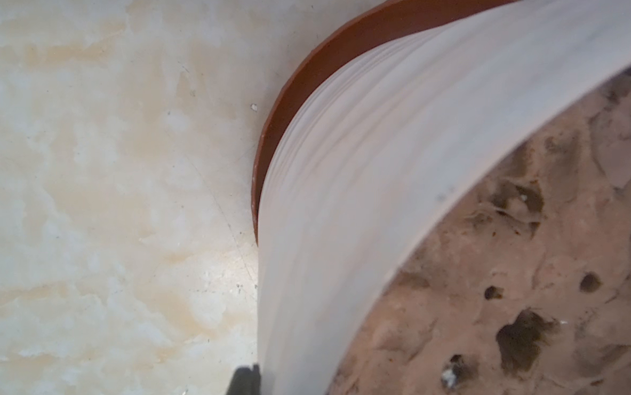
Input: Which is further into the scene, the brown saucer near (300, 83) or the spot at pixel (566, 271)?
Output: The brown saucer near (300, 83)
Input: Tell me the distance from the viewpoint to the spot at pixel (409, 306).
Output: 12.3 cm
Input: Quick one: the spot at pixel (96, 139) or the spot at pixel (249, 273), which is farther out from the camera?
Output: The spot at pixel (249, 273)
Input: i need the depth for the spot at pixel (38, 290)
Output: 21.3 cm
